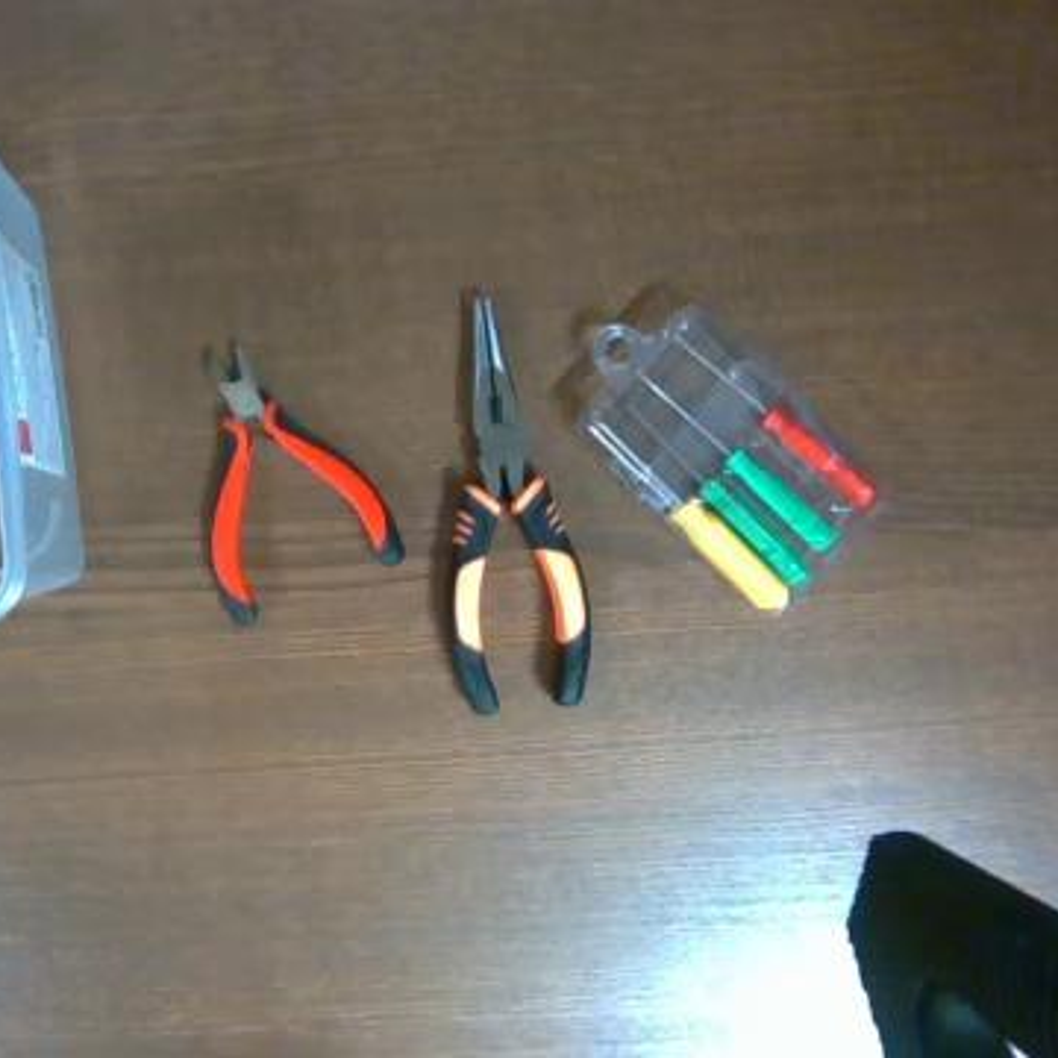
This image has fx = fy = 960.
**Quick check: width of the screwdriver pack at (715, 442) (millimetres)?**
approx. 78 mm

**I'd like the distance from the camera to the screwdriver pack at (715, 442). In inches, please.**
approx. 15.5 in

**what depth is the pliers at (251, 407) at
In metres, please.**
approx. 0.389 m

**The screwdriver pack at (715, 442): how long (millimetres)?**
approx. 137 mm

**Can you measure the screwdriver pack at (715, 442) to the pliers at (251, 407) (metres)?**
approx. 0.191 m

